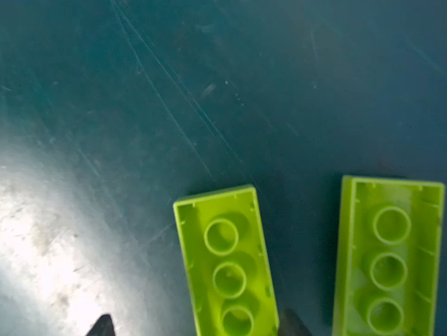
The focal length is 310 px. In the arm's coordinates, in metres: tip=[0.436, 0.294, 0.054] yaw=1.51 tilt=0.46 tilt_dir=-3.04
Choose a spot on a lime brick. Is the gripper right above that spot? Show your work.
Lime brick: pixel (225, 281)
Going straight down, the gripper lands at: (191, 298)
Offset right in the image ≈ 0.014 m
Offset up in the image ≈ 0.005 m
Image right, in the arm's axes = (cos(yaw), sin(yaw)) = (cos(1.51), sin(1.51)) = (0.061, 0.998)
Image up, in the arm's axes = (-sin(yaw), cos(yaw)) = (-0.998, 0.061)
Move = offset right * image right + offset up * image up = 0.014 * (0.061, 0.998) + 0.005 * (-0.998, 0.061) = (-0.004, 0.014) m
Target = tip + move = (0.436, 0.294) + (-0.004, 0.014) = (0.432, 0.308) m
Distance to move = sqrt((-0.004)^2 + 0.014^2) = 0.015 m
Lined up (within 0.02 m)? 0.015 < 0.02, so yes
